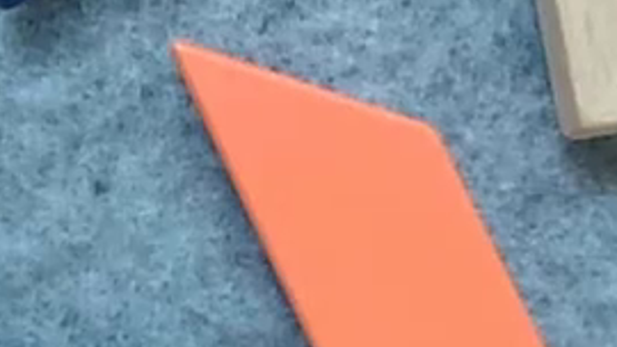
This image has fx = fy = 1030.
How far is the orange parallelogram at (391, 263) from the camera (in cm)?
12.4
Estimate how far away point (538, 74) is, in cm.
13.2
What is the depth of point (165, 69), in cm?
13.4
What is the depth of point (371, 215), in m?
0.123
